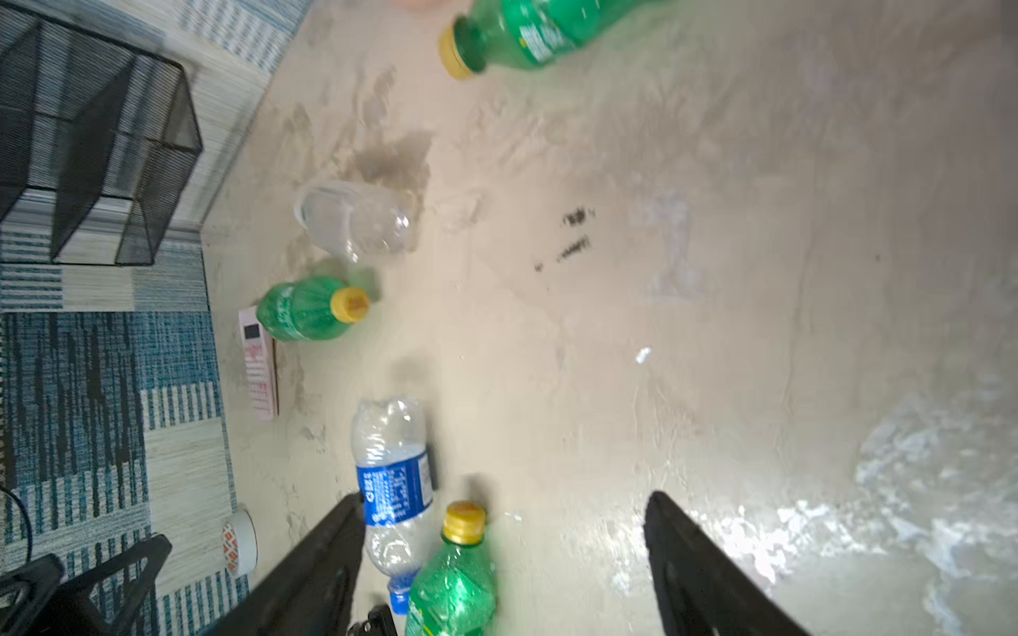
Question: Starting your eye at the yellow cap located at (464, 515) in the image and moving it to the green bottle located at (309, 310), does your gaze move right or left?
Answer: left

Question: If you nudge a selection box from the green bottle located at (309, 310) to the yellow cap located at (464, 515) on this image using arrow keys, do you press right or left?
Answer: right

